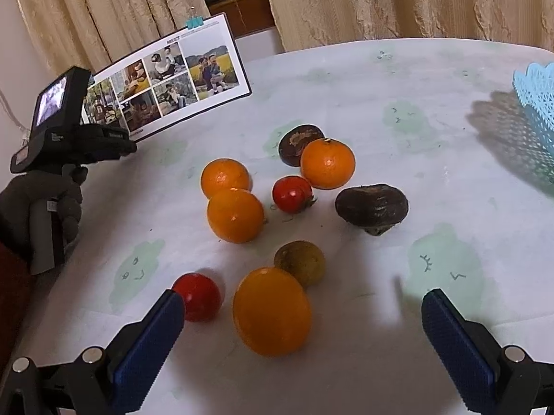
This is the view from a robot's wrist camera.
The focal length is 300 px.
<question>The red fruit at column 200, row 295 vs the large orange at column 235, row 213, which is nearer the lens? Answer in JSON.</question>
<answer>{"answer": "red fruit"}</answer>
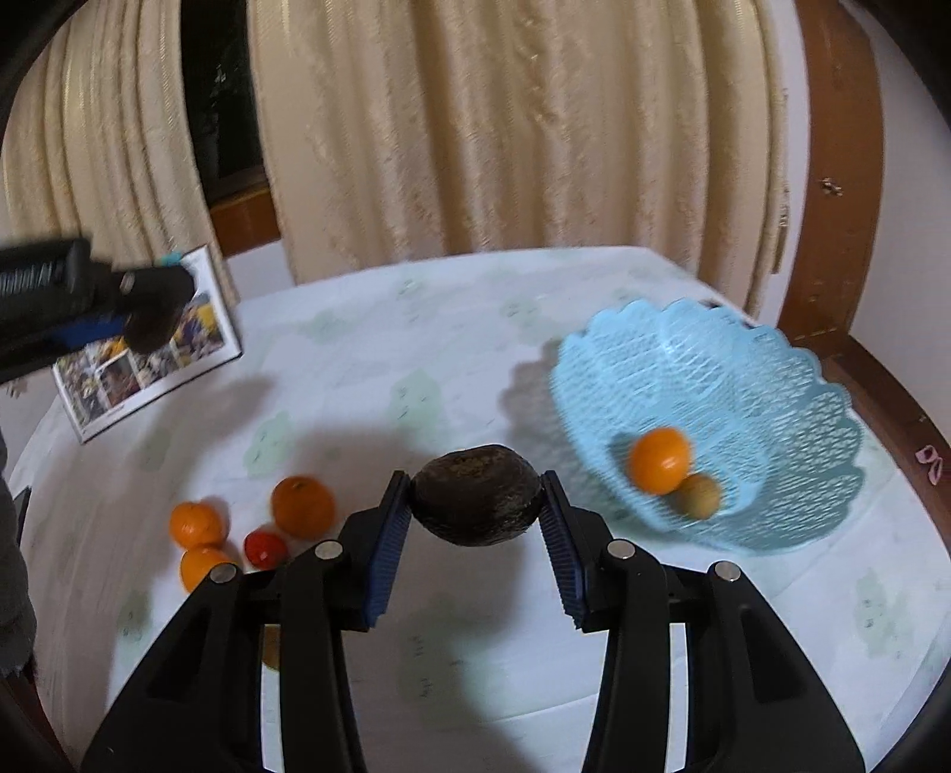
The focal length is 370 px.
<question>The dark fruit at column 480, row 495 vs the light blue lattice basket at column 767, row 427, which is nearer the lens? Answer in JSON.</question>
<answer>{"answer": "dark fruit"}</answer>
